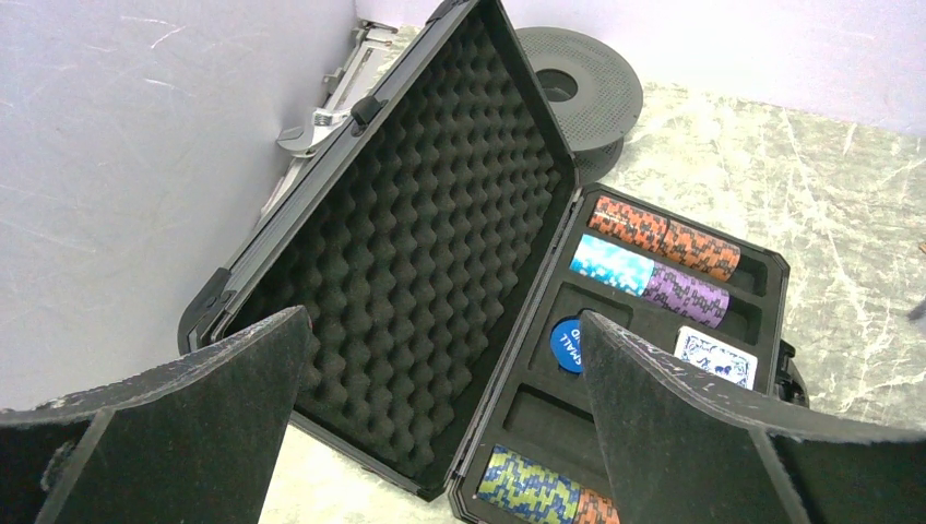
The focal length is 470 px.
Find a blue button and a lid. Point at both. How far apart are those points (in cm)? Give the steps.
Blue button: at (564, 337), depth ≈ 41.7 cm
Lid: at (403, 242), depth ≈ 33.1 cm
Difference in the image plane ≈ 15.4 cm
Depth difference = 41.7 − 33.1 = 8.6 cm
Straight-line distance = √(difference in the image plane² + depth difference²) = √(15.4² + 8.6²) = 17.6 cm
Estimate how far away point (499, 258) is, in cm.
41.6
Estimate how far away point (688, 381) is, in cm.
8.8
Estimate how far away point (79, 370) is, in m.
0.358
